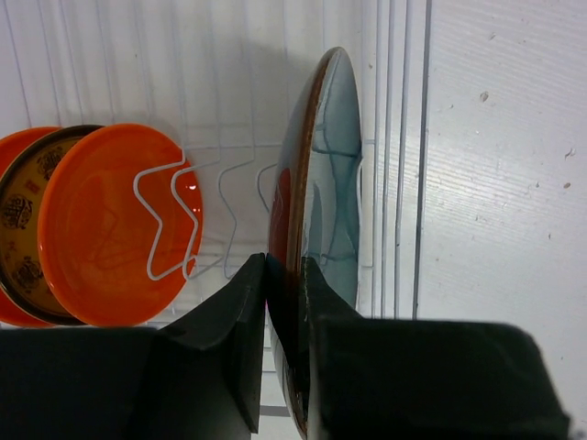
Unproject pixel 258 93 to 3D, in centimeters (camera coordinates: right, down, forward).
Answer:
(-3.2, -11.3, 30.6)

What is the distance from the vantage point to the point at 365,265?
1.117 ft

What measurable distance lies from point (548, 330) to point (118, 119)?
0.45 m

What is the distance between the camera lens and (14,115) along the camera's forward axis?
0.33 m

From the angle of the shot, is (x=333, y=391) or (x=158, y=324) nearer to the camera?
(x=333, y=391)

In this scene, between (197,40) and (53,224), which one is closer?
(53,224)

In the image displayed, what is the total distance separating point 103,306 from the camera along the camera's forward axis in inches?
8.78

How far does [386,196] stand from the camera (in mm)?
322

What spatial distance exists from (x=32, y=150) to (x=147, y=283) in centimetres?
11.0

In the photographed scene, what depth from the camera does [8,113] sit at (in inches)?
12.93

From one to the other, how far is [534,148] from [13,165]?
0.38m

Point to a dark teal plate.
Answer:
(323, 197)

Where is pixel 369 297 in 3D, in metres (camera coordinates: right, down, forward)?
(0.071, 0.071, 0.349)

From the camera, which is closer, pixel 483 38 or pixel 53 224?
pixel 53 224

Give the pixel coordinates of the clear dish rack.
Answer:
[138, 63]

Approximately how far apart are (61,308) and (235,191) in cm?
16.4

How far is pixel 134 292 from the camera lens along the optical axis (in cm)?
24.3

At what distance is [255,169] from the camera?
1.063 feet

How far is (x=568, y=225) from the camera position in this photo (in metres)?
0.32
